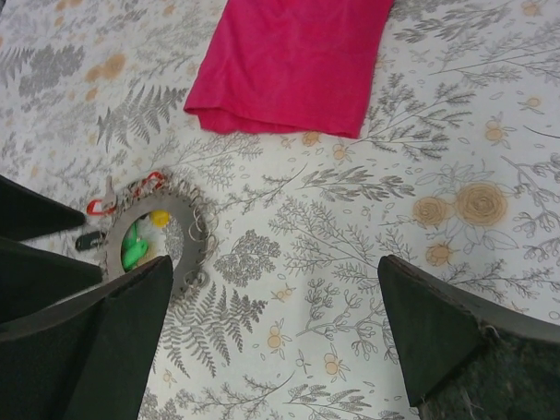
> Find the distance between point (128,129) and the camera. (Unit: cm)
49.6 centimetres
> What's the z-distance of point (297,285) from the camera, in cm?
34.5 centimetres
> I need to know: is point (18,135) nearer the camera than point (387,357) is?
no
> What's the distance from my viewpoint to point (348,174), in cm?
35.9 centimetres
